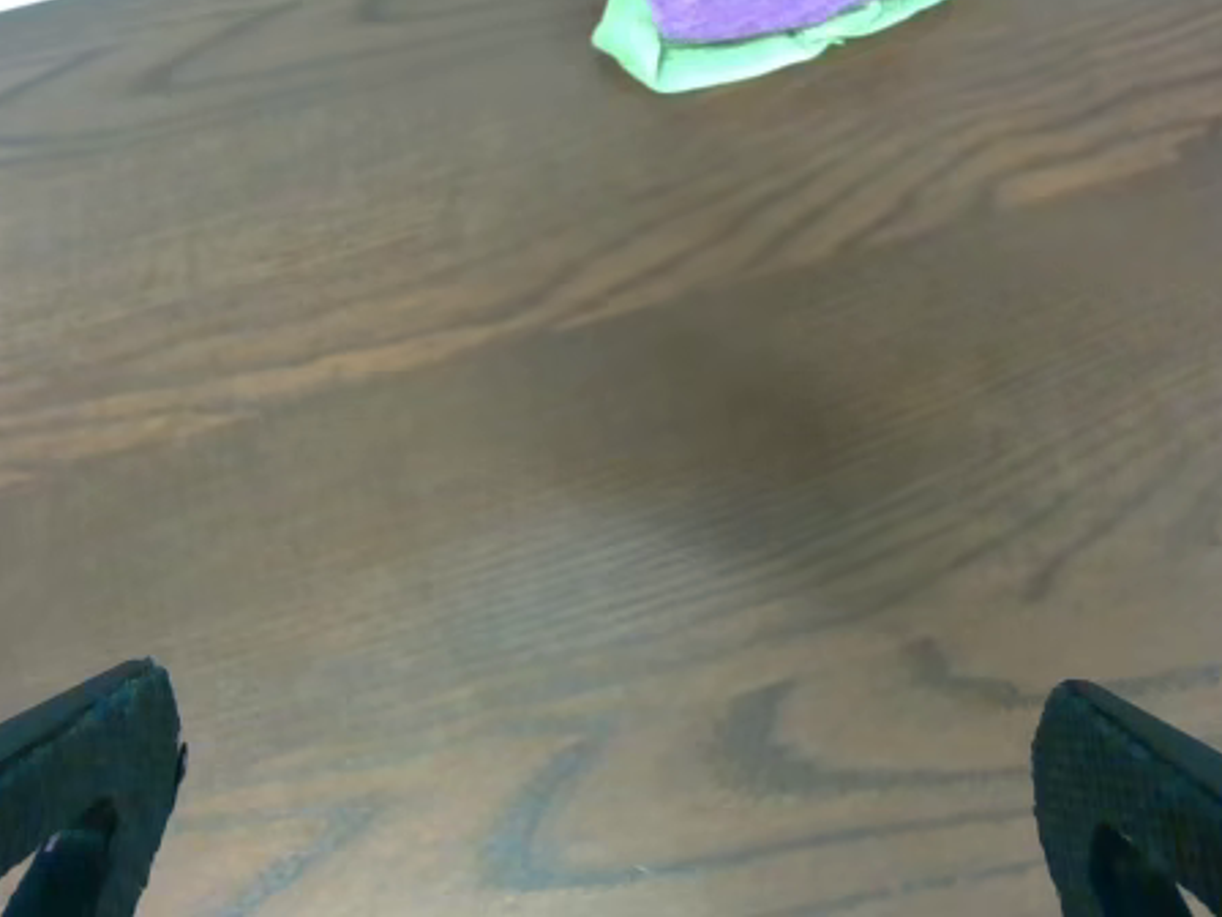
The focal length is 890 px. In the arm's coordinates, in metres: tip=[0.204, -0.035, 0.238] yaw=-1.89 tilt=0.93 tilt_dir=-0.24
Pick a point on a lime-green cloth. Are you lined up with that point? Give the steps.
Lime-green cloth: at (672, 66)
Going straight down, the gripper lands at: (675, 856)
Gap right in the picture ≈ 0.011 m
Gap up in the picture ≈ 0.382 m
Picture right, in the arm's axes = (cos(yaw), sin(yaw)) = (cos(-1.89), sin(-1.89)) = (-0.314, -0.949)
Picture up, in the arm's axes = (-sin(yaw), cos(yaw)) = (0.949, -0.314)
Move = gap right × picture right + gap up × picture up = 0.011 × (-0.314, -0.949) + 0.382 × (0.949, -0.314) = (0.359, -0.130) m
New position = tip + move = (0.204, -0.035) + (0.359, -0.130) = (0.563, -0.165) m
Distance to move = √(0.359² + (-0.130)²) = 0.382 m
Lined up (within 0.02 m)? 0.382 ≥ 0.02, so no
